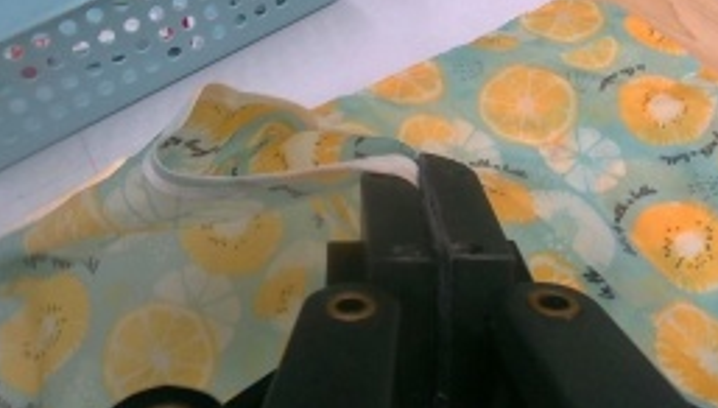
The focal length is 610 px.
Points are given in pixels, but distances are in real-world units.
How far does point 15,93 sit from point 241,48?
13.2 centimetres

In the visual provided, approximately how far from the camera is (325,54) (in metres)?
0.375

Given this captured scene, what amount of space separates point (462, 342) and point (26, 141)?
0.339 meters

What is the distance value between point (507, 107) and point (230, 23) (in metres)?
0.173

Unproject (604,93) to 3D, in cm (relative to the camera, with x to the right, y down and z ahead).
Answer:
(13.3, -6.0, 32.4)

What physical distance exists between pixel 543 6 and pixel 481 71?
0.220 feet

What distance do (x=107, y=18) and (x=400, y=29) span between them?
17.3 cm

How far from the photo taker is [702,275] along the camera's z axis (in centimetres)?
26.6

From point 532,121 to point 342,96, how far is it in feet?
0.355

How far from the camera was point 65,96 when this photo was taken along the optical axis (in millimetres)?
338

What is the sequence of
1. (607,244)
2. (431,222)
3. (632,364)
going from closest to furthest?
1. (632,364)
2. (431,222)
3. (607,244)

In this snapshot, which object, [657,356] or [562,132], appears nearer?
[657,356]

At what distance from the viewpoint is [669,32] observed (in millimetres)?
379

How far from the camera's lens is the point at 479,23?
14.78 inches

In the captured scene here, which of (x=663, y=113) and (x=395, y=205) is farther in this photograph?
(x=663, y=113)

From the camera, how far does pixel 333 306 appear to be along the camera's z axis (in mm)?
74

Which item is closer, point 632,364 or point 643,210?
point 632,364

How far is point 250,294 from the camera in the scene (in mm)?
263

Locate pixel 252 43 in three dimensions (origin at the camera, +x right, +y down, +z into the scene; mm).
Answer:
(-69, -104, 388)

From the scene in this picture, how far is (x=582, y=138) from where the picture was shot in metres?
0.313

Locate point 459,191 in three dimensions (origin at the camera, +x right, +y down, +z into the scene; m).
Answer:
(0.017, -0.002, 0.102)

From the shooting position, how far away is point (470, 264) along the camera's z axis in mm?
80

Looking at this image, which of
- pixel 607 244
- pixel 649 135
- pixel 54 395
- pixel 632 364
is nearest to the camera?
pixel 632 364
